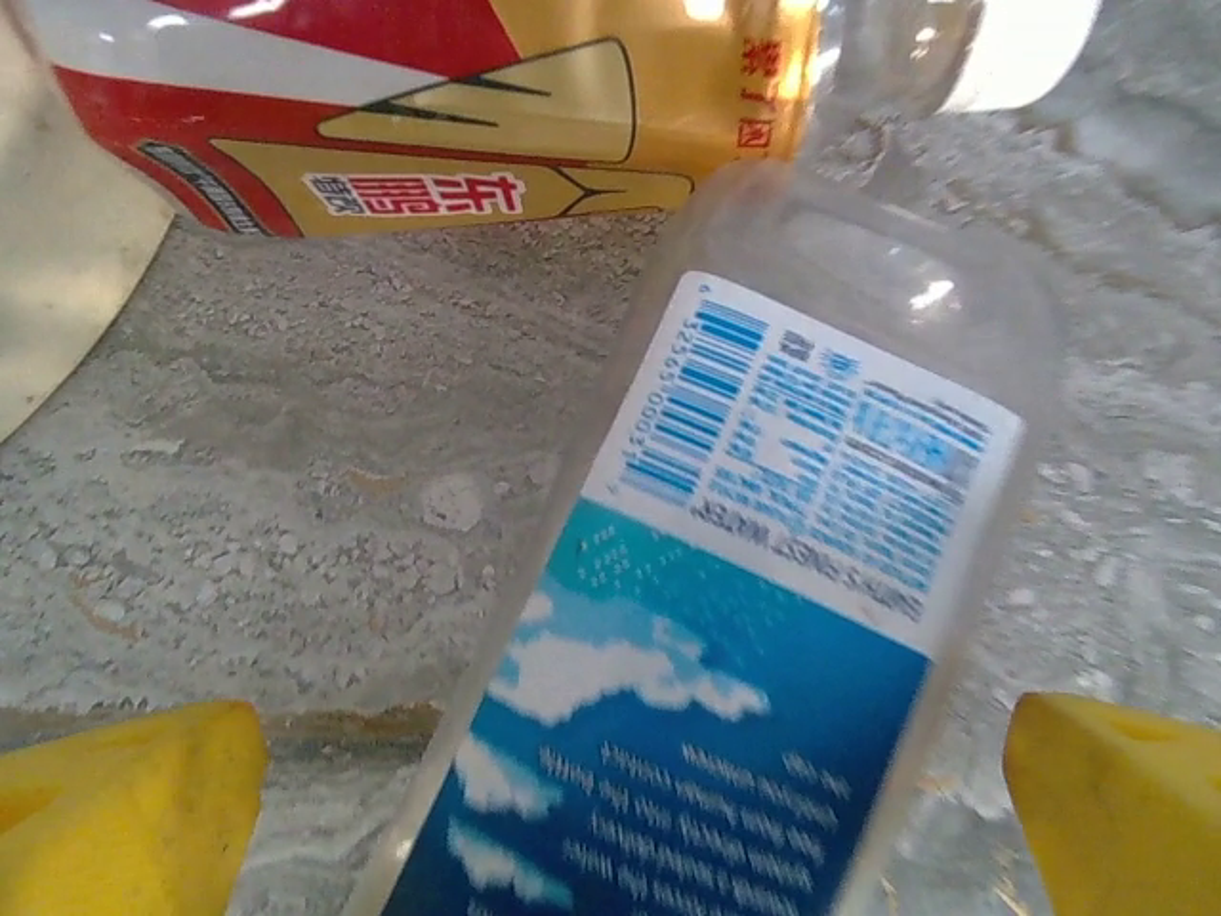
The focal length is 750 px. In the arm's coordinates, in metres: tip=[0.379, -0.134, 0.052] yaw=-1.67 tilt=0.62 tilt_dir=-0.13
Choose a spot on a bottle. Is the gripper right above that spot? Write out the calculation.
Bottle: at (689, 726)
Where the gripper would land: (630, 740)
Gap right in the picture ≈ 0.005 m
Gap up in the picture ≈ 0.006 m
Picture right, in the arm's axes = (cos(yaw), sin(yaw)) = (cos(-1.67), sin(-1.67)) = (-0.099, -0.995)
Picture up, in the arm's axes = (-sin(yaw), cos(yaw)) = (0.995, -0.099)
Move = gap right × picture right + gap up × picture up = 0.005 × (-0.099, -0.995) + 0.006 × (0.995, -0.099) = (0.005, -0.006) m
New position = tip + move = (0.379, -0.134) + (0.005, -0.006) = (0.384, -0.140) m
Length of the move = √(0.005² + (-0.006)²) = 0.008 m
Lined up (within 0.02 m)? 0.008 < 0.02, so yes
